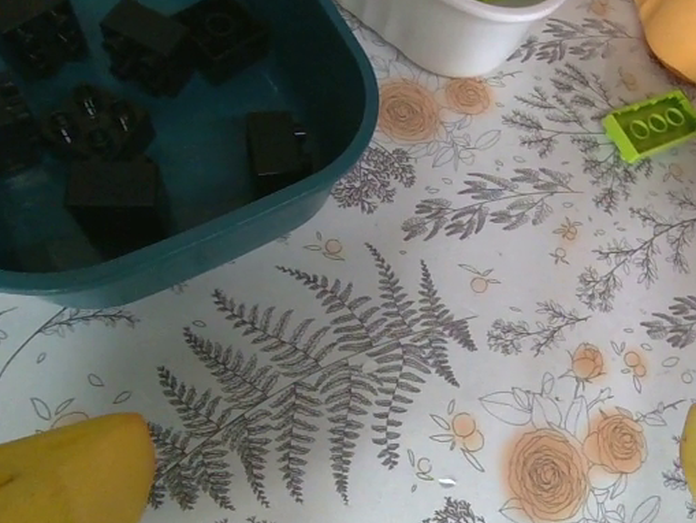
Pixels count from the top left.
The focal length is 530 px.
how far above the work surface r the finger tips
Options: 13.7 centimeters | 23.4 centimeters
13.7 centimeters
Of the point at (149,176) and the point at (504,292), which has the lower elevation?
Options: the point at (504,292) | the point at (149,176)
the point at (504,292)
